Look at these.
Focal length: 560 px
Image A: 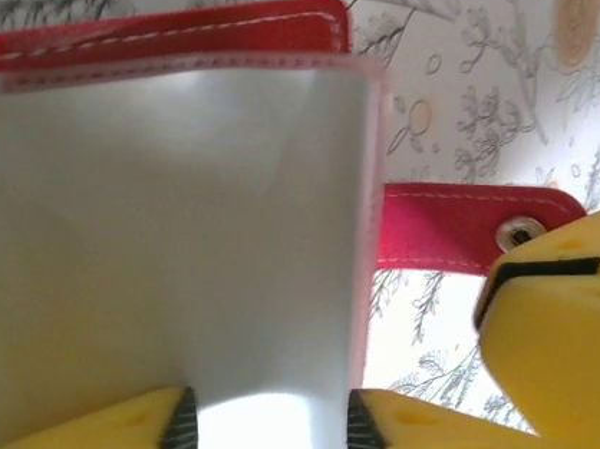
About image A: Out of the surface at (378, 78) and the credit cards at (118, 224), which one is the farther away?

That's the surface at (378, 78).

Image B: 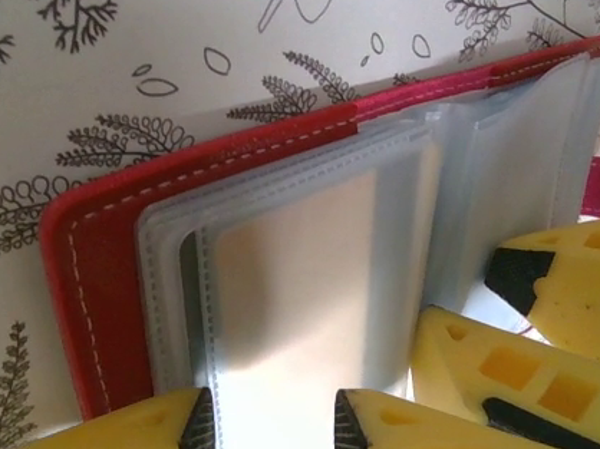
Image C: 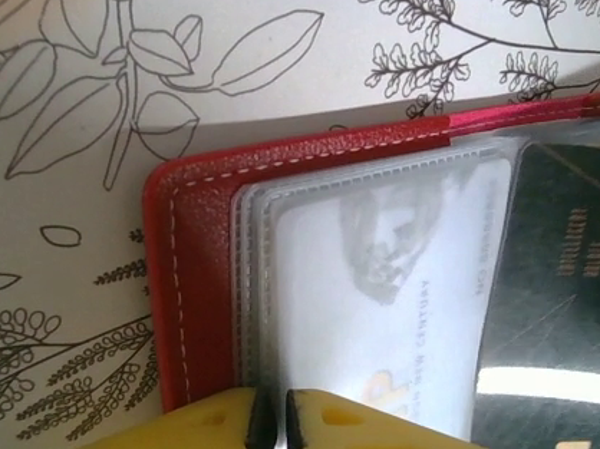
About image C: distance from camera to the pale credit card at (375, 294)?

Roughly 9.8 centimeters.

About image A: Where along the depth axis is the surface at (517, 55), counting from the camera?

Approximately 17.1 centimeters.

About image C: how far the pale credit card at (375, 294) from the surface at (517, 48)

Estimated: 5.8 centimeters.

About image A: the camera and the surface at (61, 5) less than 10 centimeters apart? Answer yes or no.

Yes.

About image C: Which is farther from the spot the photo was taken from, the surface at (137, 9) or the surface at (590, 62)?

It's the surface at (590, 62).

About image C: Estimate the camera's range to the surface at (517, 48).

11.2 centimeters or so.

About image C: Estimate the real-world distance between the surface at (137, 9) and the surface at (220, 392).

They're about 5.8 centimeters apart.

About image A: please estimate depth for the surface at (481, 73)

I'd estimate 15.8 centimeters.

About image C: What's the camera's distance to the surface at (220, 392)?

Somewhere near 8.8 centimeters.

